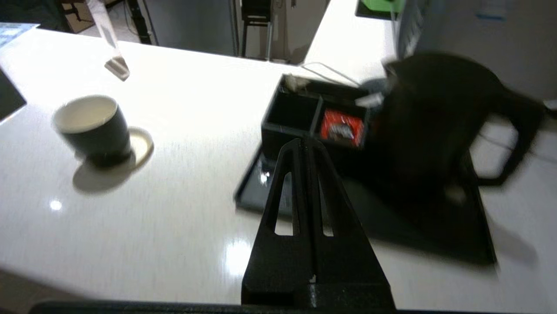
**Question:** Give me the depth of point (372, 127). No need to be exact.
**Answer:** 0.41 m

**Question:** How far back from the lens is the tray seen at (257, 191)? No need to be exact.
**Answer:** 0.43 m

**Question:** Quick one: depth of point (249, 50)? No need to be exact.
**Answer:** 1.79 m

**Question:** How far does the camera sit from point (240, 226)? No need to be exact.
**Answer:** 0.40 m

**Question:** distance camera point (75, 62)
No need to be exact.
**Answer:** 0.71 m

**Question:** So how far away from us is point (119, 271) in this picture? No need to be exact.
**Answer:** 0.36 m

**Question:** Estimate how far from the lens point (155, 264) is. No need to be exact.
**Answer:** 0.36 m

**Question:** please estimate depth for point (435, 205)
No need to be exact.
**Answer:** 0.40 m

